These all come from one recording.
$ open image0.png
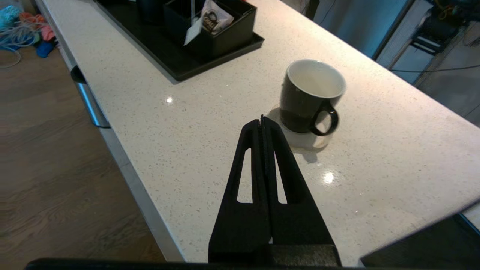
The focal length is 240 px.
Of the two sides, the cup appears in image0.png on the right.
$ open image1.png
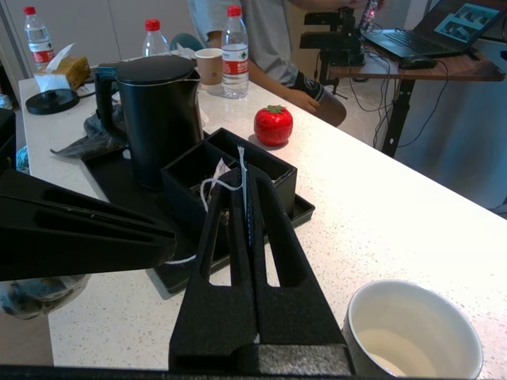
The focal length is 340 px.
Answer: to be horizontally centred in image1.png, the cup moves left.
